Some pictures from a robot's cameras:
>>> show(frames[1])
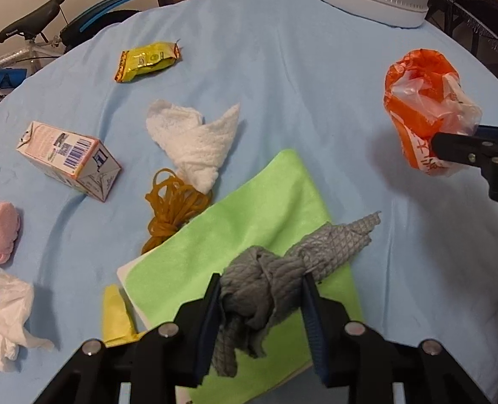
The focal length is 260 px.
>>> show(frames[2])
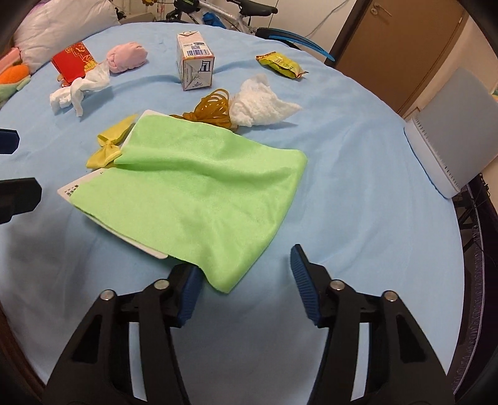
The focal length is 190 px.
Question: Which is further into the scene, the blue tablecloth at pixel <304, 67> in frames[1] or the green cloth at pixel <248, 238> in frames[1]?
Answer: The blue tablecloth.

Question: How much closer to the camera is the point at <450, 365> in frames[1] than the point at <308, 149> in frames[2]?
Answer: 15.0 cm.

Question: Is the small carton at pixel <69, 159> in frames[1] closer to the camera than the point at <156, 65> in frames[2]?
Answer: Yes.

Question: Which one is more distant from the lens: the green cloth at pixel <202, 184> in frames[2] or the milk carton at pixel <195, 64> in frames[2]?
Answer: The milk carton.

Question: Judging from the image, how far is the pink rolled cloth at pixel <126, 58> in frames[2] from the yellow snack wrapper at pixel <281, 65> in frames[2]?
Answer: Roughly 25.9 cm.

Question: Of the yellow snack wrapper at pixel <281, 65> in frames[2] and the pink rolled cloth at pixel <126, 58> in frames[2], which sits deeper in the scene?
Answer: The yellow snack wrapper.

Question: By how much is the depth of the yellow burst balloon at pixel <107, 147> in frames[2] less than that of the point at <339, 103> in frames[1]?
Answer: 11.3 cm.

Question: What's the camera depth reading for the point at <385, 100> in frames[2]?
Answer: Roughly 121.2 cm.

